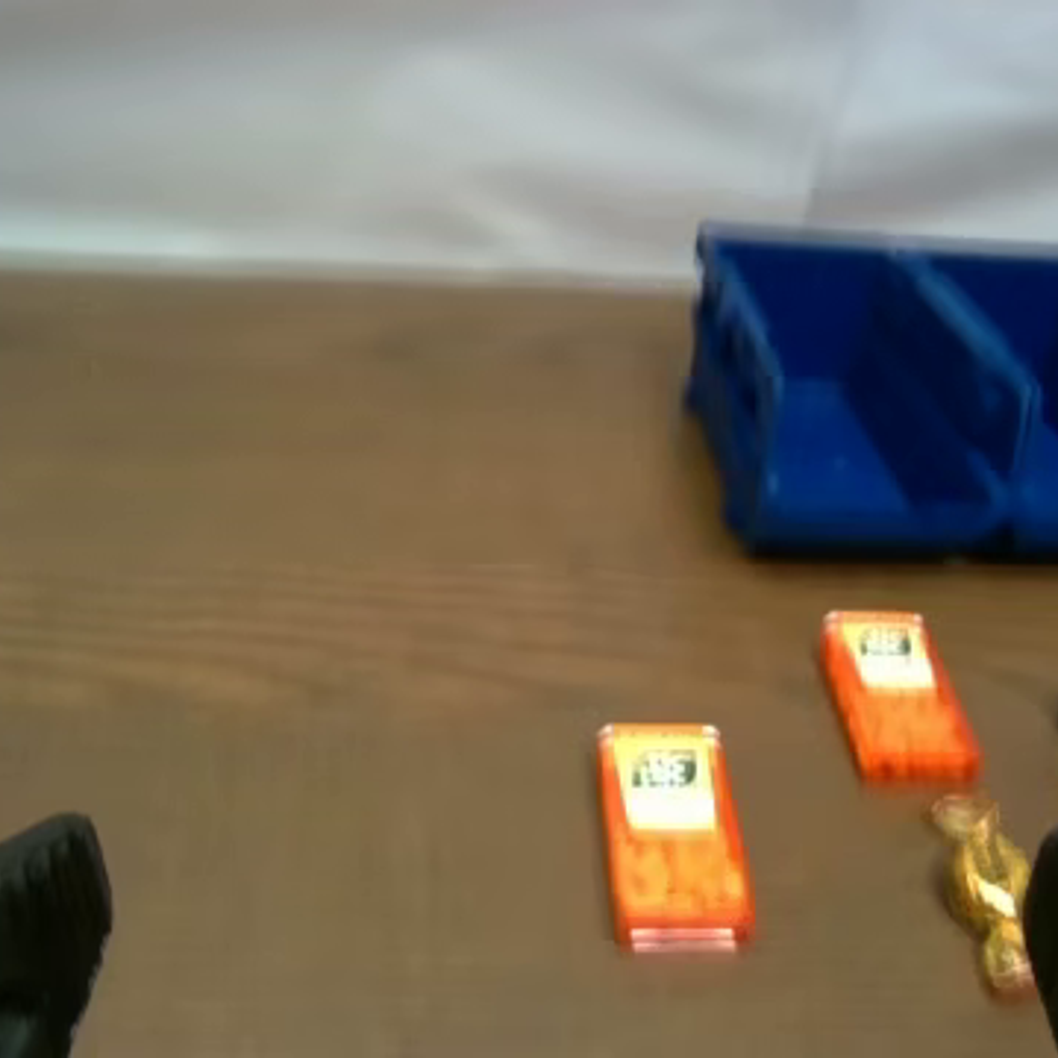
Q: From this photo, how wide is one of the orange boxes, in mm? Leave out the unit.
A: 39
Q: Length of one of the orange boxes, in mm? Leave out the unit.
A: 68
